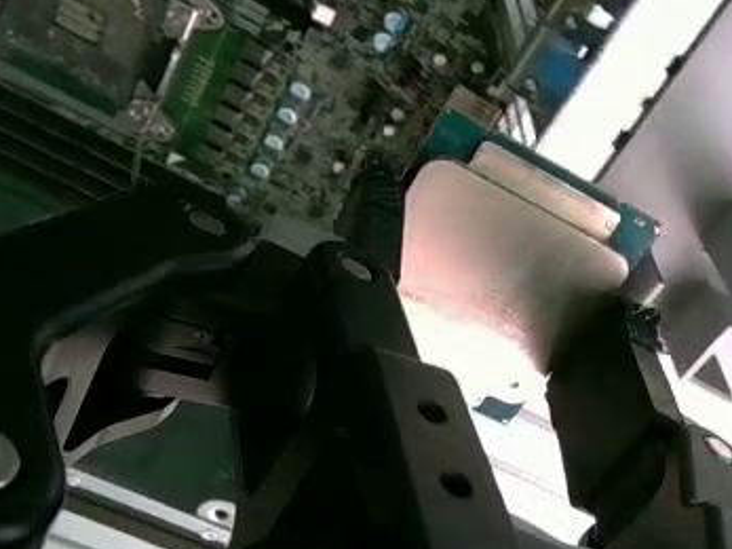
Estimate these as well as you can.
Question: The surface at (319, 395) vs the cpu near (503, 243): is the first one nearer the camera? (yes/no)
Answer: yes

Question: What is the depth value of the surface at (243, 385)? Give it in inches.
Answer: 4.3 in

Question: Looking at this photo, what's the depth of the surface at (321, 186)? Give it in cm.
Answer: 38.8 cm

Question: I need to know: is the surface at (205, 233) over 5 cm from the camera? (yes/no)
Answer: yes

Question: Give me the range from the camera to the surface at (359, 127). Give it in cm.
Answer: 37.2 cm

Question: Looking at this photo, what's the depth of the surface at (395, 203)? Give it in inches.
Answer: 5.3 in

